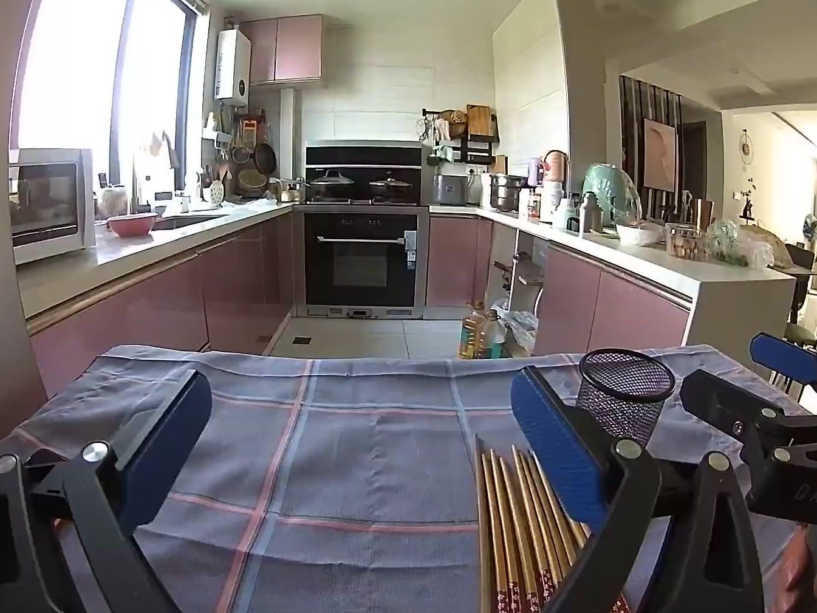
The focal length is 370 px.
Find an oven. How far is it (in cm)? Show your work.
Pixel: (365, 255)
Edges: (303, 259), (426, 262)
Apparent size = sqrt((426 - 303)^2 + (262 - 259)^2) = 123 px
Real size: about 82.9 cm
Distance = focal length * real size / apparent size = 370 * 82.9 / 123 = 249.4 cm
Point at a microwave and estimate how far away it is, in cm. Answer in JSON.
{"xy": [51, 184], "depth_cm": 60.5}
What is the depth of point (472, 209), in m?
2.44
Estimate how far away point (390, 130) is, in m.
2.85
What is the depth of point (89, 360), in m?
0.56
